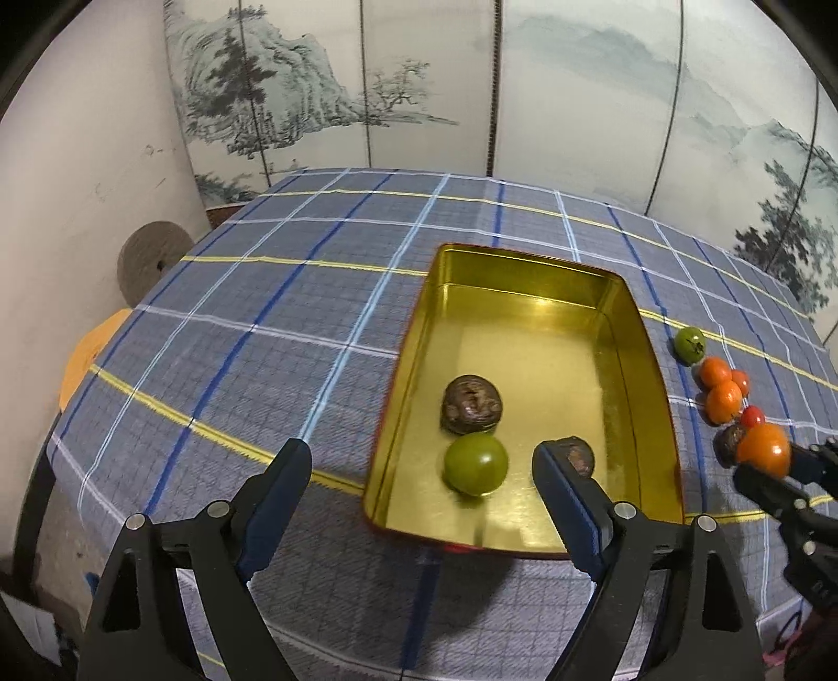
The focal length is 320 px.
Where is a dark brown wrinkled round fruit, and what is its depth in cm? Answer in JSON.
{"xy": [472, 407], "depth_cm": 19.4}
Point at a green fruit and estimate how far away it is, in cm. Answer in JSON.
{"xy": [475, 457], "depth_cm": 16.3}
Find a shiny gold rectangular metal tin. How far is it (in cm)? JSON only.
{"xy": [554, 332], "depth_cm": 26.8}
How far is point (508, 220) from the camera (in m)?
0.411
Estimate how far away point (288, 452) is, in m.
0.097
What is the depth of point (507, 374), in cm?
23.9
